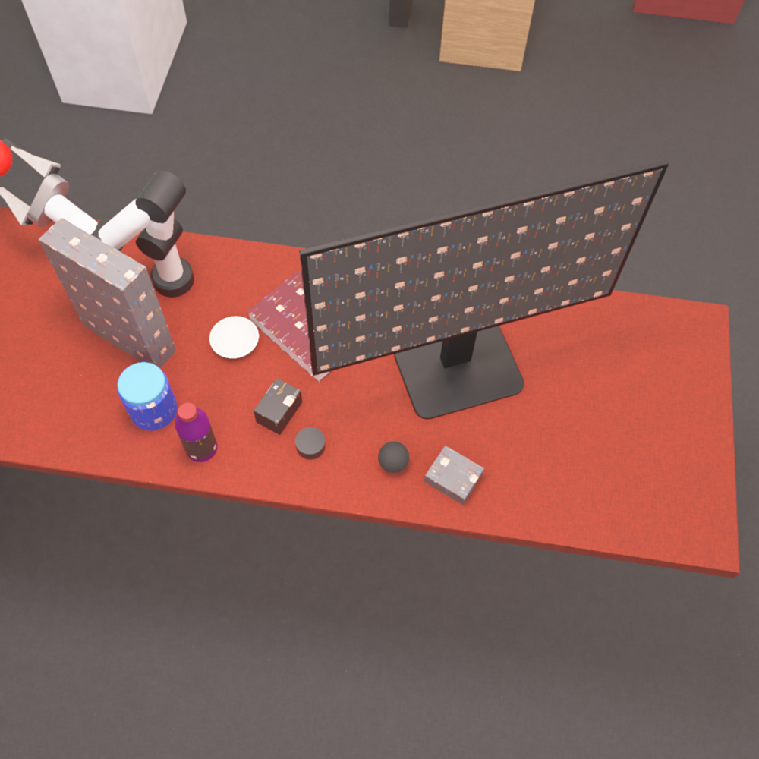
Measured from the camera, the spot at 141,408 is 5 ft away.
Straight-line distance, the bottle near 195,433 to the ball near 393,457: 1 ft.
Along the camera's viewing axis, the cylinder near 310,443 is 5 ft out.
